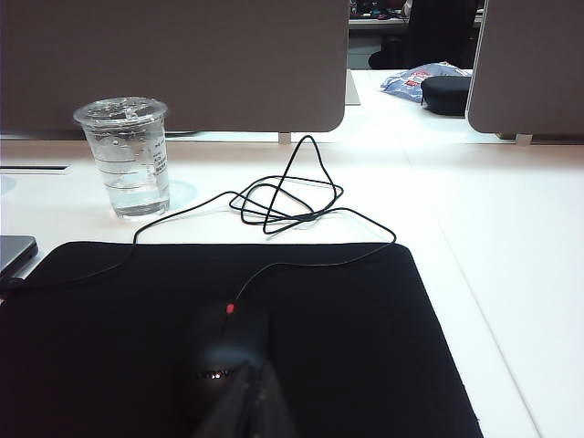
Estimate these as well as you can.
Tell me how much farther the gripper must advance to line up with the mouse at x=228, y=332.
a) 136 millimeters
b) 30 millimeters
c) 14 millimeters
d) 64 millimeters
a
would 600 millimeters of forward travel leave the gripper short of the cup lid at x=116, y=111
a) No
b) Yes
a
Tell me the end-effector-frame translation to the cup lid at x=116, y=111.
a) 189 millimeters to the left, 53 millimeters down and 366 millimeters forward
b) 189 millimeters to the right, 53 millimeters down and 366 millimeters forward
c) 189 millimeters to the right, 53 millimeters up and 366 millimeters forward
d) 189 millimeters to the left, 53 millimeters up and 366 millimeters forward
a
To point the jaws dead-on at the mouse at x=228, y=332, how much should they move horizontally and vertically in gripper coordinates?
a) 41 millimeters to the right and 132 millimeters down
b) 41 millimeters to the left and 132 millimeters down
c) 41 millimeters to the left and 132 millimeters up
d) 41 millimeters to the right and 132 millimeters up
b
